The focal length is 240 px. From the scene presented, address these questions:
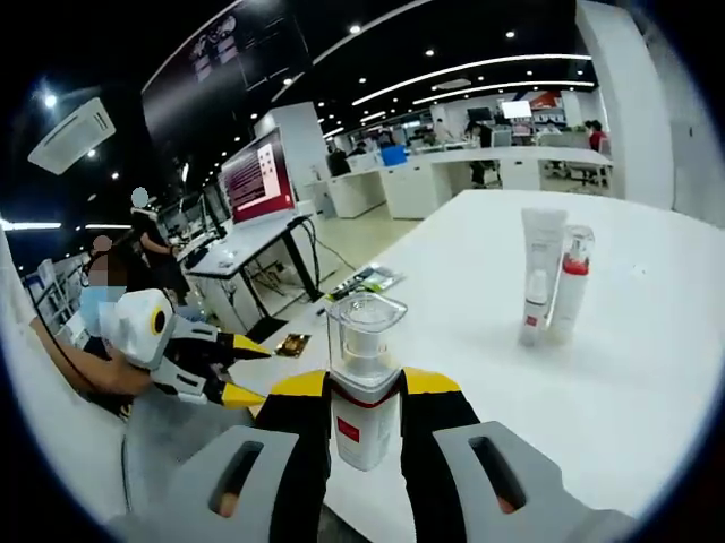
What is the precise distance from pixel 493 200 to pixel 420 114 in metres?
5.714

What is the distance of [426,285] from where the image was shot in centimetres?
48.4

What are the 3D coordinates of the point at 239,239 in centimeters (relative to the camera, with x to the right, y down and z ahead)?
(-33.6, -7.5, 57.9)

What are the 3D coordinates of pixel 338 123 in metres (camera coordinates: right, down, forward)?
(-0.636, -3.439, 4.994)

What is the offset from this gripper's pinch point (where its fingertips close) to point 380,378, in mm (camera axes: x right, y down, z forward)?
(-5, -10, -38)

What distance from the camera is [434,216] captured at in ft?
2.717

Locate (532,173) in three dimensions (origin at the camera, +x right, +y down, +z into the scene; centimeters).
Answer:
(152.6, -84.9, 165.9)

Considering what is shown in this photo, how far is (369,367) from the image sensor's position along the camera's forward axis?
88 millimetres

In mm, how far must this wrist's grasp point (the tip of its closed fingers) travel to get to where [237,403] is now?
175

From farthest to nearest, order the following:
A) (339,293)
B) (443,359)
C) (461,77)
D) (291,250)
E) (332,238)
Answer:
(461,77) → (332,238) → (291,250) → (339,293) → (443,359)

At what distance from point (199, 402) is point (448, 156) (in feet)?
10.142

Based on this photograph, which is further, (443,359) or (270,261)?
(270,261)

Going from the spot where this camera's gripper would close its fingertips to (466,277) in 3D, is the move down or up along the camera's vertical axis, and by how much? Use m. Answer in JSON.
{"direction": "up", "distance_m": 0.033}

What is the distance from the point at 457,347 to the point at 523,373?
0.364ft

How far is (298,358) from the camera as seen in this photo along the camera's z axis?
398 mm

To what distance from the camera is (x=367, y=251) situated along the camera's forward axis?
258.1 centimetres

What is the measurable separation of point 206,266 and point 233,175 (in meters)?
0.333

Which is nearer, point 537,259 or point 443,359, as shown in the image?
point 537,259

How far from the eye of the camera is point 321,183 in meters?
4.088

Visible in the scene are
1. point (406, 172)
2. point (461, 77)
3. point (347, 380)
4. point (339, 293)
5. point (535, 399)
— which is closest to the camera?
point (347, 380)

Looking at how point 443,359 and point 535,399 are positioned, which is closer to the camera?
point 535,399

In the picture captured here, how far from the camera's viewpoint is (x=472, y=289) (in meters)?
0.425

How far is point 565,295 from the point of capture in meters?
0.212

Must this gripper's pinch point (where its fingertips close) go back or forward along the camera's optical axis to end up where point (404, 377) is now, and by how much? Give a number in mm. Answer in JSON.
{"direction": "back", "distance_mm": 35}

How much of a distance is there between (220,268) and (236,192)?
35.4 centimetres

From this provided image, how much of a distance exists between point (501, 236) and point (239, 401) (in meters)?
0.653

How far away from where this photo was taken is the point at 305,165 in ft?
14.162
